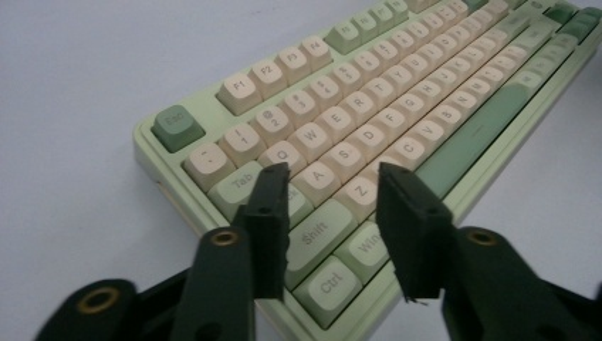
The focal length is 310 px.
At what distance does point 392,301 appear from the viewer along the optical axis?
12.4 cm

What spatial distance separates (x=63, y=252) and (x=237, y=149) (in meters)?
0.10

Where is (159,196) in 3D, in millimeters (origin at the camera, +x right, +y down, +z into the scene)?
(-76, 14, 165)

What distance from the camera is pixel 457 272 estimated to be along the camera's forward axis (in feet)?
0.21

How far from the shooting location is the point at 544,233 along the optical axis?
0.550ft

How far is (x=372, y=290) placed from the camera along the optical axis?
0.12 m

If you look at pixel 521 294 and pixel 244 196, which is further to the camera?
pixel 244 196

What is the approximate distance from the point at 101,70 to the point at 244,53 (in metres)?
0.10

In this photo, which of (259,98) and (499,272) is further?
(259,98)

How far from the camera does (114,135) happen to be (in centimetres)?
18.6

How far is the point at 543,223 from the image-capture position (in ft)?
0.56

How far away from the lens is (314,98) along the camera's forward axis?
0.17 m

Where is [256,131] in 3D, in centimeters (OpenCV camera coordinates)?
(-2.3, -2.0, 15.4)

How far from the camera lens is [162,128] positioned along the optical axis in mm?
142

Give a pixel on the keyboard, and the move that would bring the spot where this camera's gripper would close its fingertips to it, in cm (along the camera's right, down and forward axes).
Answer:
[396, 107], offset (4.5, -4.4, 6.1)

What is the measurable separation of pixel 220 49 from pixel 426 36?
0.15 meters

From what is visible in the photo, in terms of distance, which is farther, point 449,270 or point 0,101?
point 0,101

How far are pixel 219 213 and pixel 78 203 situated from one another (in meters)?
0.09
